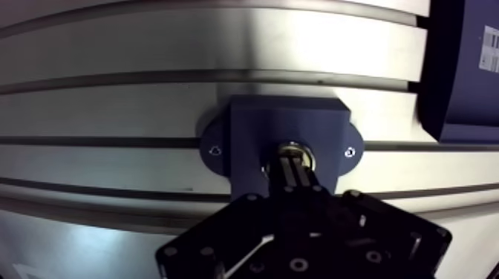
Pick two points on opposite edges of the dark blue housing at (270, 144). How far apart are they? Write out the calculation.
Actual span ≈ 11.7 cm
Edge pixels: (200, 150), (362, 137)
Span in the image = √((362 - 200)² + (150 - 137)²) = 163 px
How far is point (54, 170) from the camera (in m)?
0.221
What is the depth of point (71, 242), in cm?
24.5
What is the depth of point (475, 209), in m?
0.234
